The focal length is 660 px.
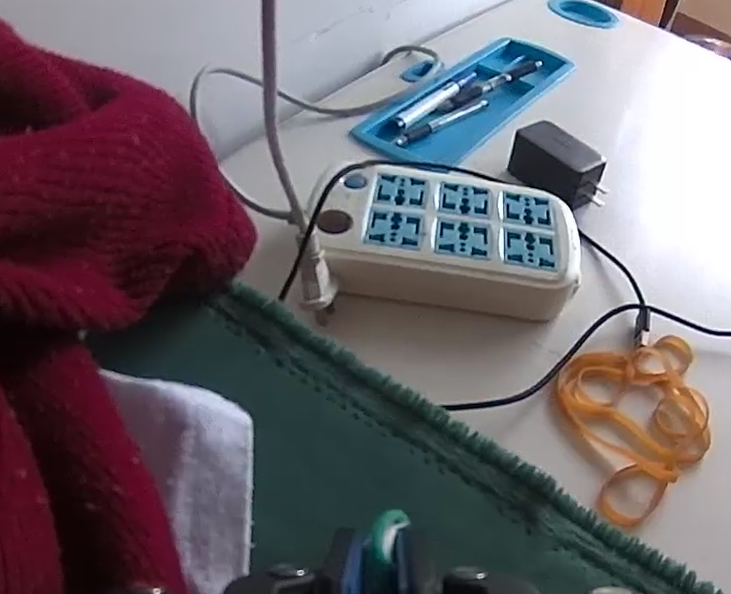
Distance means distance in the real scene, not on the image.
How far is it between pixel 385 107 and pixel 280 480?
0.40 meters

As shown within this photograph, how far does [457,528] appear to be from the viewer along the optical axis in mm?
167

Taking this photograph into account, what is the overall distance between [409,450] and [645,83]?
1.912ft

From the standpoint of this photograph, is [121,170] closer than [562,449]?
Yes

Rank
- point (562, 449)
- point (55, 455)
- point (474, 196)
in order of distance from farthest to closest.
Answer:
point (474, 196)
point (562, 449)
point (55, 455)

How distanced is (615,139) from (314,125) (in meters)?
0.25

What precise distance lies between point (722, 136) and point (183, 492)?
1.964 feet

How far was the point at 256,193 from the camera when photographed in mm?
433

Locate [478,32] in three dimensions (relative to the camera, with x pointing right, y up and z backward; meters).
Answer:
(0.117, 0.287, -0.670)

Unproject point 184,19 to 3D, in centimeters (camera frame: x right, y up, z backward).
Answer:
(-13.0, 20.2, -43.9)

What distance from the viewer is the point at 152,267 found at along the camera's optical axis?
178mm

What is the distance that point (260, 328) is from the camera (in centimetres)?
21.0

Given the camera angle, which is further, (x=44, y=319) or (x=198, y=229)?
(x=198, y=229)

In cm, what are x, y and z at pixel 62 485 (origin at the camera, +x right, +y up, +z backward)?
(-6.2, -3.6, -12.1)

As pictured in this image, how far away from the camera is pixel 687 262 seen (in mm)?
418

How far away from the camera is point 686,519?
28.9cm

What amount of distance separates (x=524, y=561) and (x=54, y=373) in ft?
0.41

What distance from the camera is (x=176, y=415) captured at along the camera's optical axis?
0.504 ft

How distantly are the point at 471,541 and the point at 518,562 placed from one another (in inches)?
0.55

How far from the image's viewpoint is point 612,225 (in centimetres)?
43.9

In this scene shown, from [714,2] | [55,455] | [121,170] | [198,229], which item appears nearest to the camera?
[55,455]

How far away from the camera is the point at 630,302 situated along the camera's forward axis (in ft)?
1.26

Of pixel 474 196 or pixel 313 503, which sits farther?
pixel 474 196
